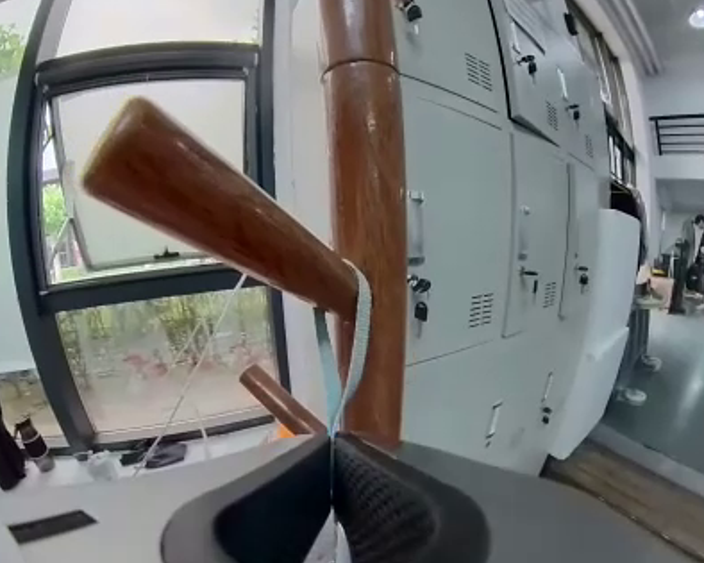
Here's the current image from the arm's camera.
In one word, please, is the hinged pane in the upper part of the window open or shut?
Open
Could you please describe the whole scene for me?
A brown wooden post with angled pegs stands in front of a row of pale grey lockers, and a pale strap is looped over one of its pegs. A dark-framed window on the left looks out onto greenery, with a few items along its sill. On the right, the room opens out to a grey floor, and the gripper is at the bottom of the view.
Point (197,442) is how far from the camera?
904 millimetres
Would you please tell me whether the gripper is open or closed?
The gripper is closed.
From where this photo was taken, how far away is the coat stand at pixel (361,90)?
100 millimetres
Which is the closer of the two, point (419,224) or point (494,192)?
Point (419,224)
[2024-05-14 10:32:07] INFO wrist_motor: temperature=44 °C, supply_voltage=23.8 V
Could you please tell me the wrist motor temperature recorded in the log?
44 °C
